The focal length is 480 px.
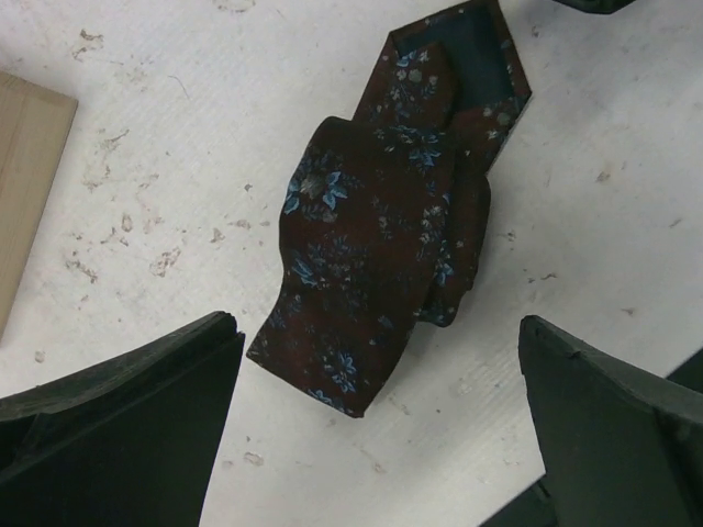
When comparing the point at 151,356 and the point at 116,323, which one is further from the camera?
the point at 116,323

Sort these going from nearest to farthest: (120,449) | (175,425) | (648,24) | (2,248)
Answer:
1. (120,449)
2. (175,425)
3. (648,24)
4. (2,248)

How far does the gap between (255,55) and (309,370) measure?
173mm

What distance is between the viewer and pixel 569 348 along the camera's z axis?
106mm

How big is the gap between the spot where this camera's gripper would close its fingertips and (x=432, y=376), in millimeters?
117

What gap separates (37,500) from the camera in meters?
0.070

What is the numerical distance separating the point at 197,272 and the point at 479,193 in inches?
6.59

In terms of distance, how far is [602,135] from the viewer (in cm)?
23.0

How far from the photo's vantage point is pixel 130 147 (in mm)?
284

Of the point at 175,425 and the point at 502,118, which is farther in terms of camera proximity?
the point at 502,118

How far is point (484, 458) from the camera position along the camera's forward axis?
248mm

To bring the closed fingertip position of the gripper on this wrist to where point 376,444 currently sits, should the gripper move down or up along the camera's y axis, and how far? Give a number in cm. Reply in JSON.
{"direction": "down", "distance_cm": 8.1}

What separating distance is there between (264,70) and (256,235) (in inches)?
3.55

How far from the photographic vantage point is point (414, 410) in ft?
0.837

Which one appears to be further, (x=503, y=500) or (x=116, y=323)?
(x=116, y=323)

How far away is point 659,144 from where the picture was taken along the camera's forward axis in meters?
0.225

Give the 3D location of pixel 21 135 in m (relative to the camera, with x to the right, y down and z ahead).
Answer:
(-0.172, -0.067, 0.264)

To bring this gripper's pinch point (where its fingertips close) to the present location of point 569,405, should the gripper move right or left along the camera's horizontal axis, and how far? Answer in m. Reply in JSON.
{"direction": "right", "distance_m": 0.040}

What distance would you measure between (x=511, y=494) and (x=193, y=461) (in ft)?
0.633

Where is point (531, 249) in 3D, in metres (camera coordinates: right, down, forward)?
(0.093, -0.007, 0.240)

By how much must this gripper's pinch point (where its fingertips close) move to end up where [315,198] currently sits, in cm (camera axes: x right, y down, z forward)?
(-2.0, -4.2, 2.1)

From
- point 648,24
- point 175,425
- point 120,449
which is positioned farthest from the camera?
point 648,24

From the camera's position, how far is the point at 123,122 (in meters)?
0.284

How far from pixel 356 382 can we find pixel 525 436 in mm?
105

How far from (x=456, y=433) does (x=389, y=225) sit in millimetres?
141

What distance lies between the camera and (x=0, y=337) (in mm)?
305

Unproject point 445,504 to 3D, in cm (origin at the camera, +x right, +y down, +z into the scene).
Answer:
(5.2, 13.2, 25.3)
